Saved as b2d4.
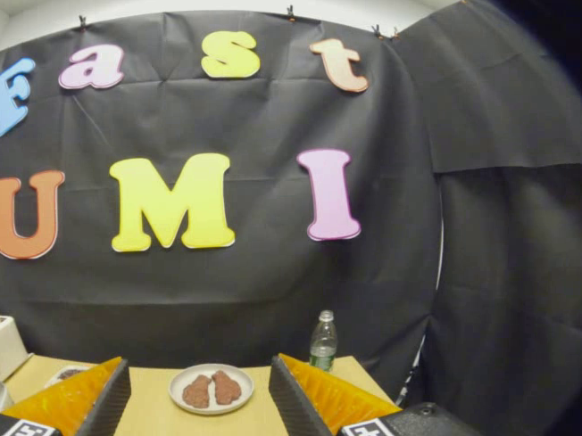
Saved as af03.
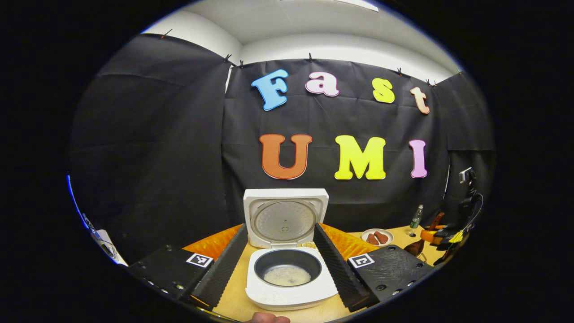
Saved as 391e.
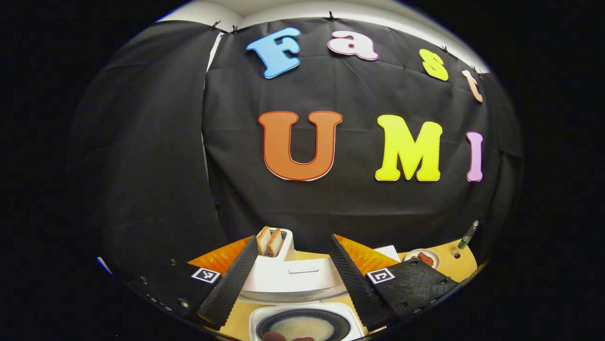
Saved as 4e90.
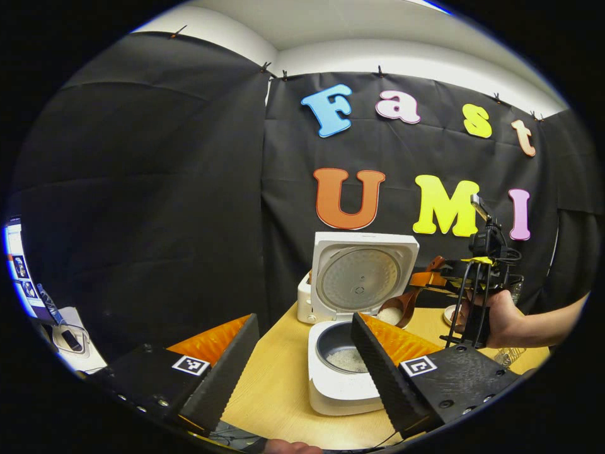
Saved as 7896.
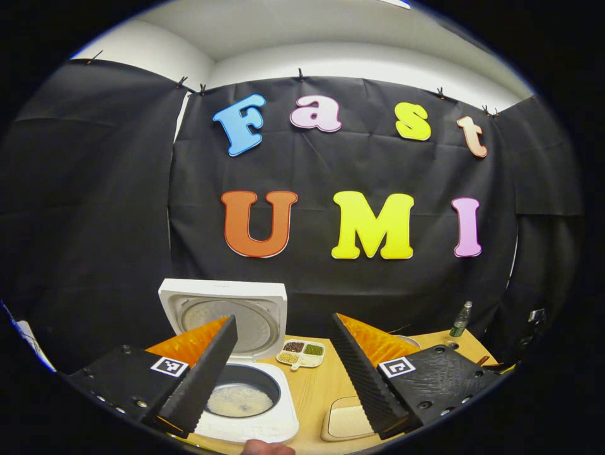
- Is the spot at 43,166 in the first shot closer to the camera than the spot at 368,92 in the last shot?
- Yes
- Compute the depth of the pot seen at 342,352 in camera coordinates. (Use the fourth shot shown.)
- 42.6 cm
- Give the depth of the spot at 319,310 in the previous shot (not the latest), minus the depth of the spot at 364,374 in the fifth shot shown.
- 38.6 cm
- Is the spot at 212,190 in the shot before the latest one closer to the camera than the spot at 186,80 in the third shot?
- No
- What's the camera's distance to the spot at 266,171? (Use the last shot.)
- 80.2 cm
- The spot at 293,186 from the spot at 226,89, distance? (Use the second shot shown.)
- 91.2 cm
